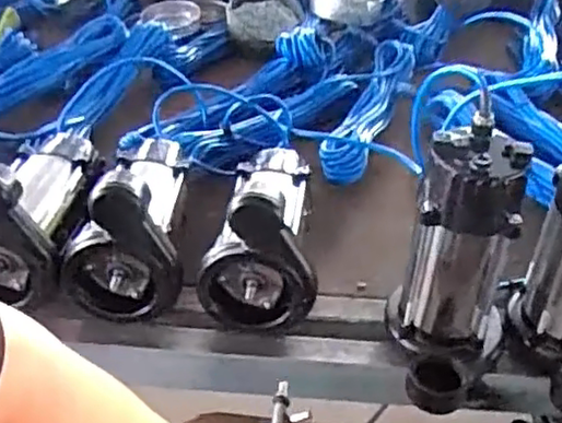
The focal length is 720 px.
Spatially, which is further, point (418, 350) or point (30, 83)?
point (30, 83)

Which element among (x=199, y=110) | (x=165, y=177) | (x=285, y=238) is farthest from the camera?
(x=199, y=110)

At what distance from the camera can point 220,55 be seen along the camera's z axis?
1.30 meters

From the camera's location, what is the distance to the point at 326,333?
0.79 m

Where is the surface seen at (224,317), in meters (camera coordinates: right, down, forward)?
(-0.060, 0.113, 0.766)

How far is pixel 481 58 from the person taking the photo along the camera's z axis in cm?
136.5

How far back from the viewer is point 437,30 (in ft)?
4.39

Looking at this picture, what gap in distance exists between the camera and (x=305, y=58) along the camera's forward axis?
1.17m

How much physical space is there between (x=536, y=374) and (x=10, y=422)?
0.57 meters

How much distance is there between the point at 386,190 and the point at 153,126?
0.33 m

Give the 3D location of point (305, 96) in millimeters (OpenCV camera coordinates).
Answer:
(39, -183, 1140)

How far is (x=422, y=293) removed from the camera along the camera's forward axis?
2.344ft

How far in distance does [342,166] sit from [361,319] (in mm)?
257

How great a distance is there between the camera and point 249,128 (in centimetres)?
100.5

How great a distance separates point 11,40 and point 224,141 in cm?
48.3

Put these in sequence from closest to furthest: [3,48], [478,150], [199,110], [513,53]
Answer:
1. [478,150]
2. [199,110]
3. [3,48]
4. [513,53]

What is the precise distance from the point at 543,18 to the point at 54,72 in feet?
2.90

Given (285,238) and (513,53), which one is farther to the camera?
(513,53)

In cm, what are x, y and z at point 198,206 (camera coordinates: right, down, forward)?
(-11.2, -0.7, 97.8)

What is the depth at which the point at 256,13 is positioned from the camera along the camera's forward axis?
1.38 m

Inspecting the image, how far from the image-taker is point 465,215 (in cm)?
63.9

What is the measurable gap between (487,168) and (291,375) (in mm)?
301

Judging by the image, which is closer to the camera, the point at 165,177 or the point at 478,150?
the point at 478,150
